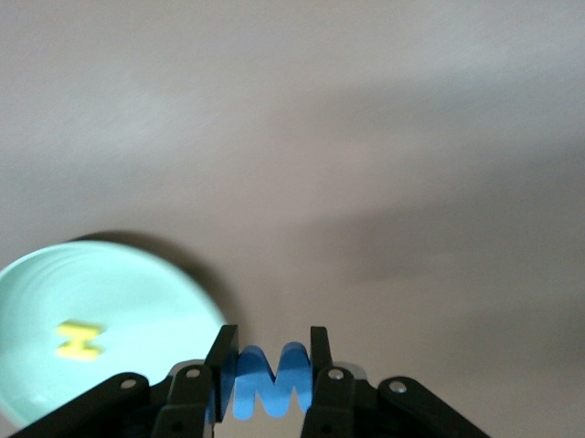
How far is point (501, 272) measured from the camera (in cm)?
28.9

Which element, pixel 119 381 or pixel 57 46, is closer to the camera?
pixel 119 381

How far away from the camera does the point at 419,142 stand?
25.8cm

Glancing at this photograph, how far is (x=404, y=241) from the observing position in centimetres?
28.0

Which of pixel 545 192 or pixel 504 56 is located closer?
pixel 504 56

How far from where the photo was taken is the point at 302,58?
0.241m

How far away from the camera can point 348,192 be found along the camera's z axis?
10.54 inches

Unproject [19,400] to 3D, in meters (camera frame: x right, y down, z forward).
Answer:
(-0.230, 0.148, 0.294)

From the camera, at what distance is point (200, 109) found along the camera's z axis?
0.817 feet

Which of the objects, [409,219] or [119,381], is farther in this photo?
[409,219]

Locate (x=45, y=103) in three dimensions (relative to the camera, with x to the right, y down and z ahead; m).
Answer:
(-0.175, -0.084, 0.246)

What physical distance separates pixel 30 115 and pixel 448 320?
36.0 centimetres

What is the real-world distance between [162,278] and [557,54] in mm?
328

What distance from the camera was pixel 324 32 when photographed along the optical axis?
0.776ft

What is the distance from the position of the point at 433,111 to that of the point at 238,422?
1.038 feet

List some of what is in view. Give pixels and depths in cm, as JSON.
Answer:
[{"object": "blue letter", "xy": [265, 381], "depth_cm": 14.8}]

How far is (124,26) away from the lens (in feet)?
0.764

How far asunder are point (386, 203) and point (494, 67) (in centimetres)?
12.0
